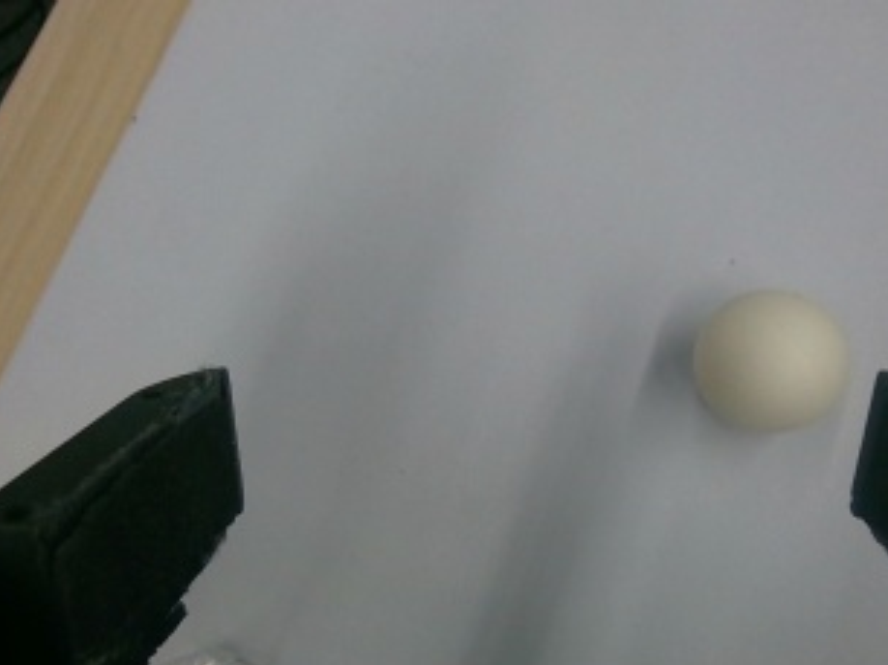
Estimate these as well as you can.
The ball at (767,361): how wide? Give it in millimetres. Close to 39 mm.
